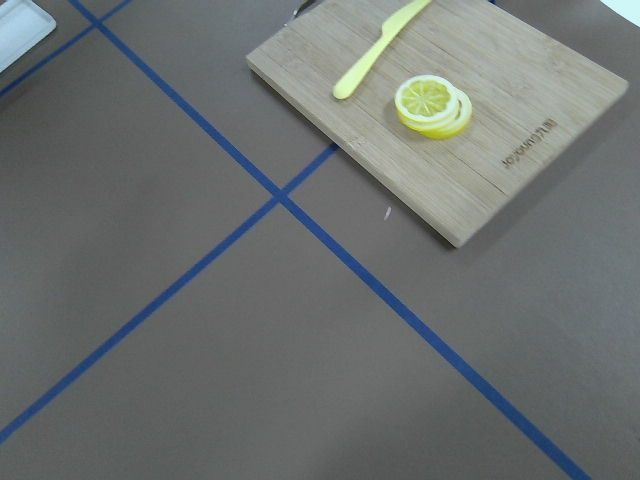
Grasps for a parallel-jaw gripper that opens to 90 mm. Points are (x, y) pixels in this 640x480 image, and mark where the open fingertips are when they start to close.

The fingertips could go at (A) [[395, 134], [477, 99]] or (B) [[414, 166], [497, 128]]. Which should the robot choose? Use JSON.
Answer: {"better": "A", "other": "misses"}

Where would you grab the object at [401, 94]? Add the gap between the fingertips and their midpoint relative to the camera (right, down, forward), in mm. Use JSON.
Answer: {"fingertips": [[387, 111], [479, 114]], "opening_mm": 90, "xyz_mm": [111, -126, 463]}

